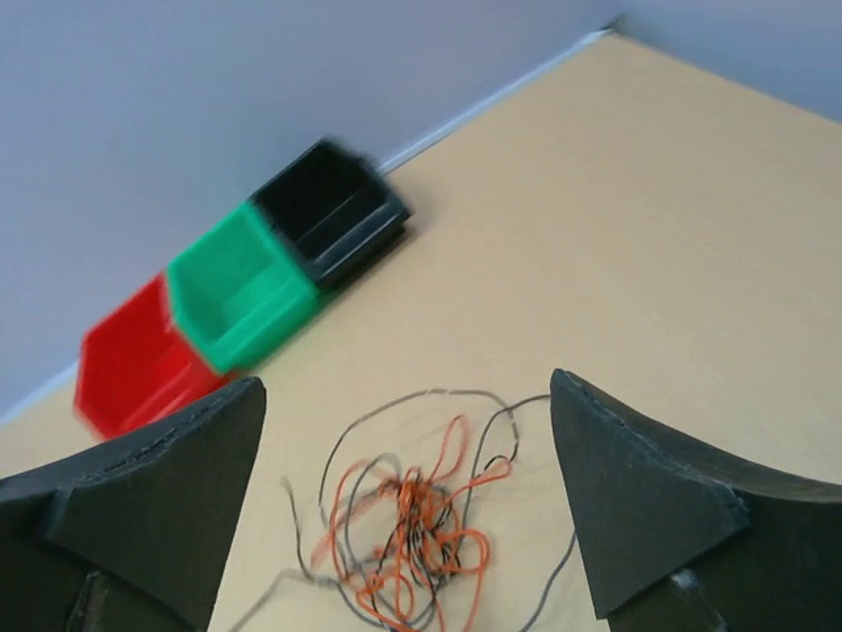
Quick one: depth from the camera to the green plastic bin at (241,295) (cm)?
approx. 62.1 cm
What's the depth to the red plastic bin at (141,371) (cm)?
approx. 60.7 cm
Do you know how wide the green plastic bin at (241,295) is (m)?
approx. 0.121 m
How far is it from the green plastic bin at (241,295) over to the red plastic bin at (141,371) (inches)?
approx. 5.7 in
